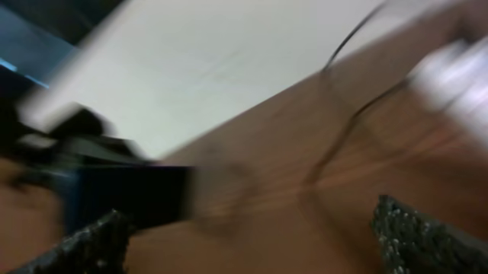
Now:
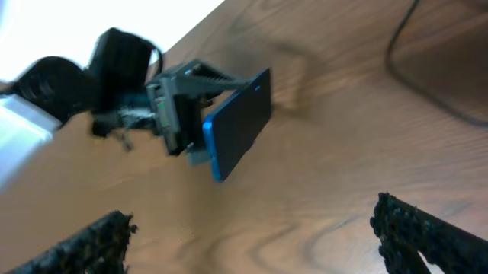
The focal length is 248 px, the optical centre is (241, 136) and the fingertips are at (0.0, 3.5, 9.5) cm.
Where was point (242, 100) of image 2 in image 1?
[131, 172]
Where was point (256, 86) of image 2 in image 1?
[158, 170]
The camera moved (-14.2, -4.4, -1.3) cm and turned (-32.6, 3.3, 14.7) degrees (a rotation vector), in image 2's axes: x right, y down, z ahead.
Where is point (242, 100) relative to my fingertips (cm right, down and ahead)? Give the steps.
Same point in image 1: (131, 172)
Lens distortion: small
Corrected for the turn = (131, 172) rotated by (32.6, -3.3, -14.7) degrees = (102, 57)
Parallax in x = 102 − 242 = -140 px
Pixels from centre = 102 − 241 = -139 px
Depth = (focal length × move right − pixels from centre × move ahead) / parallax = (248 × (-14.2) − (-139) × (-1.3)) / (-140) = (-3521.6 − 180.7) / (-140) = -3702.3 / (-140) = 26.4 cm
Right of the camera = (x − centre x) × depth / focal length = (242 − 241) × 26.4 / 248 = 0.1 cm
Down from the camera = (y − centre y) × depth / focal length = (100 − 136) × 26.4 / 248 = -3.8 cm
From the fingertips = (right, down, depth) − fingertips = (0.1, -3.8, 26.4) − (0.0, 3.5, 9.5) = (0.1, -7.3, 16.9) cm
Between the fingers? no
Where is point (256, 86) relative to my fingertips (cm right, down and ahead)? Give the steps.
Same point in image 1: (158, 170)
Lens distortion: small
Corrected for the turn = (158, 170) rotated by (32.6, -3.3, -14.7) degrees = (129, 48)
Parallax in x = 129 − 256 = -127 px
Pixels from centre = 129 − 241 = -112 px
Depth = (focal length × move right − pixels from centre × move ahead) / parallax = (248 × (-14.2) − (-112) × (-1.3)) / (-127) = (-3521.6 − 145.6) / (-127) = -3667.2 / (-127) = 28.9 cm
Right of the camera = (x − centre x) × depth / focal length = (256 − 241) × 28.9 / 248 = 1.7 cm
Down from the camera = (y − centre y) × depth / focal length = (86 − 136) × 28.9 / 248 = -5.8 cm
From the fingertips = (right, down, depth) − fingertips = (1.7, -5.8, 28.9) − (0.0, 3.5, 9.5) = (1.7, -9.3, 19.4) cm
Between the fingers? no
